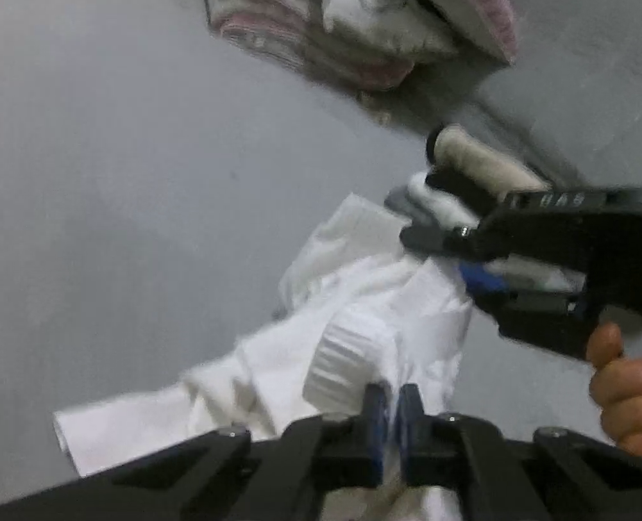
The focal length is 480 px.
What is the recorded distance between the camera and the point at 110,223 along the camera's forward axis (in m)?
0.289

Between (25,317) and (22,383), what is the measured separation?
0.127ft

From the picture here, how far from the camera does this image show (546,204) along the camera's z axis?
0.598 feet

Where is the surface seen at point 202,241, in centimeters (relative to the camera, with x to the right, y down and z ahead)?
(-8.4, -1.3, 33.0)

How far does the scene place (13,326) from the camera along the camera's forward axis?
0.191 meters

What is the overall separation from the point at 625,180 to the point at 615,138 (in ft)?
0.307

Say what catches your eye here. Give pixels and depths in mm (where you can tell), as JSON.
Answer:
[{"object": "crumpled white ribbed-cuff garment", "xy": [369, 318]}, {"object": "grey bed", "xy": [74, 151], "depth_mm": 327}]

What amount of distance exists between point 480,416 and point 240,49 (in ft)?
2.687

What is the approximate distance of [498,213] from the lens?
19.8 centimetres

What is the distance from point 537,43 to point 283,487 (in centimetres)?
109.0

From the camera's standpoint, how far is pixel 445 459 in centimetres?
9.0

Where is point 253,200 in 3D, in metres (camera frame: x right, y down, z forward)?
(-0.060, -0.052, 0.418)

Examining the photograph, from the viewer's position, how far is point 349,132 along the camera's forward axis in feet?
2.555

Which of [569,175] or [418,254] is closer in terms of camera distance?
[418,254]

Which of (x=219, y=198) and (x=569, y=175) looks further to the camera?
(x=569, y=175)

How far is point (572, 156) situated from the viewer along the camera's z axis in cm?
76.7

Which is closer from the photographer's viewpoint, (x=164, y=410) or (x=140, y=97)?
(x=164, y=410)

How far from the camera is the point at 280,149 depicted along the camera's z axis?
552 mm
